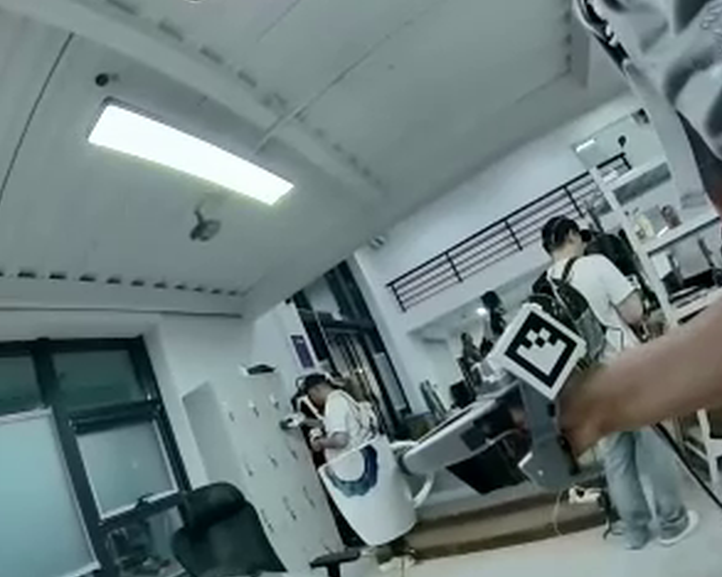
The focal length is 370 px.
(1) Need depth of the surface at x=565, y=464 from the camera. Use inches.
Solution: Somewhere near 12.3 in.
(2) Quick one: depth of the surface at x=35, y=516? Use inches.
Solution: 59.7 in from the camera.
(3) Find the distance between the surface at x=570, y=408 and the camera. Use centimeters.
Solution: The surface at x=570, y=408 sits about 32.7 cm away.
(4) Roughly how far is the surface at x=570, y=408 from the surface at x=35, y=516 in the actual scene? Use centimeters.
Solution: I get 293.5 cm.
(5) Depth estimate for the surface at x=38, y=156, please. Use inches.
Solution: About 61.7 in from the camera.
